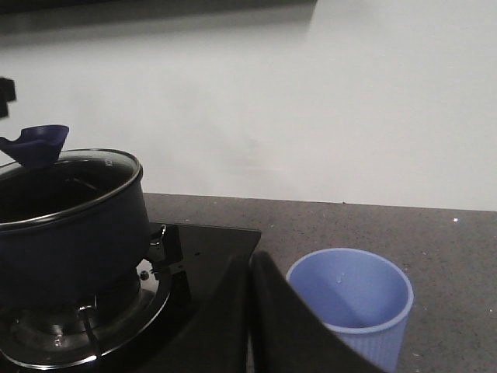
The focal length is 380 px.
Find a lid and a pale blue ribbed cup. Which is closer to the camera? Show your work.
Lid: at (47, 200), depth ≈ 38.8 cm
Pale blue ribbed cup: at (356, 291), depth ≈ 29.4 cm
Compare the depths: 29.4 < 38.8
Closer: pale blue ribbed cup
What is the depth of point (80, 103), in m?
0.65
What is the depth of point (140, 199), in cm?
37.4
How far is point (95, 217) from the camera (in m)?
0.31
